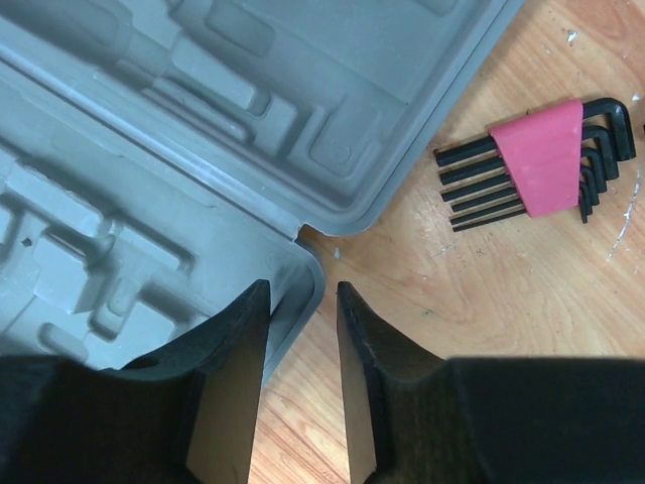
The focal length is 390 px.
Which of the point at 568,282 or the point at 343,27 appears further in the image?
the point at 568,282

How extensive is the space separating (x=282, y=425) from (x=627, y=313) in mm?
152

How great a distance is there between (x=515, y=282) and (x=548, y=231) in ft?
0.07

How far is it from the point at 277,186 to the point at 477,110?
0.07 meters

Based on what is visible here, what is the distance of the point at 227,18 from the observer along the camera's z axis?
126 mm

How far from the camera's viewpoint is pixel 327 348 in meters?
0.17

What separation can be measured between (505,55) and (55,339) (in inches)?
8.38

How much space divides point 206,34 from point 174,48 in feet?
0.04

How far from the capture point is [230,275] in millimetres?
156

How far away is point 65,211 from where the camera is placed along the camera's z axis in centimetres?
14.9

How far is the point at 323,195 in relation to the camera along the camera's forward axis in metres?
0.13

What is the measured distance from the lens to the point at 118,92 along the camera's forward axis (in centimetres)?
12.9

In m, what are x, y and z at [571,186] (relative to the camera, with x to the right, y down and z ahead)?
(0.087, -0.018, 0.133)

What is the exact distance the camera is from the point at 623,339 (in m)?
0.15

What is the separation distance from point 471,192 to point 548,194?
0.03m

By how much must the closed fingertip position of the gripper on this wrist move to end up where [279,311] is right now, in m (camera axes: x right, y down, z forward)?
(-0.009, 0.009, 0.007)

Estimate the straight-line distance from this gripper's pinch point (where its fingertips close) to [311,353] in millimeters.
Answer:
38

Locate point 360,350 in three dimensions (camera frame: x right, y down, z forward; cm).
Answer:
(0.9, 2.4, 8.4)

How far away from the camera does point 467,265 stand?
0.15 metres

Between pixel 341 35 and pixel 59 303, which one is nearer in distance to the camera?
pixel 341 35

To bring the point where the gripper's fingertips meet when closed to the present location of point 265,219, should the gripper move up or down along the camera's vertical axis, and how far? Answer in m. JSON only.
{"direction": "up", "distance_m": 0.027}

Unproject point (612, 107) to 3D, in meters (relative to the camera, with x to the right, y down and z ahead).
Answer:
(0.094, -0.042, 0.125)

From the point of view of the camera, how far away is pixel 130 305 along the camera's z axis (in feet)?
0.54

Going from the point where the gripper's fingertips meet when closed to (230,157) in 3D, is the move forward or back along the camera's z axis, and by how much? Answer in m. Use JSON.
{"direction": "back", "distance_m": 0.019}

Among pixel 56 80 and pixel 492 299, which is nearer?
pixel 56 80
